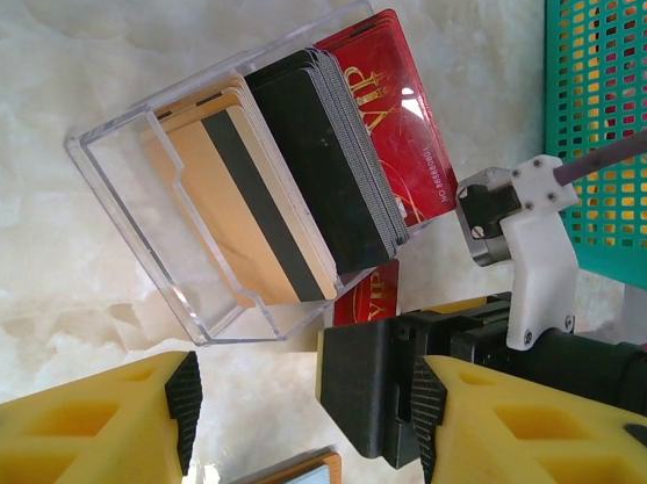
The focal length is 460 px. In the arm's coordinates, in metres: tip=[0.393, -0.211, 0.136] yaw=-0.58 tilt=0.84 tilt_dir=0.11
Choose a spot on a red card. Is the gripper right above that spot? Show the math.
Red card: at (372, 51)
Where the gripper would land: (114, 301)
Offset right in the image: about 0.076 m
Offset up in the image: about 0.101 m
Image right, in the arm's axes = (cos(yaw), sin(yaw)) = (cos(-0.58), sin(-0.58)) = (0.836, -0.548)
Image up, in the arm's axes = (-sin(yaw), cos(yaw)) = (0.548, 0.836)
Move = offset right * image right + offset up * image up = 0.076 * (0.836, -0.548) + 0.101 * (0.548, 0.836) = (0.119, 0.043) m
Target = tip + move = (0.393, -0.211) + (0.119, 0.043) = (0.512, -0.168) m
Distance to move = sqrt(0.119^2 + 0.043^2) = 0.127 m
Lined up (within 0.02 m)? 0.127 >= 0.02, so no
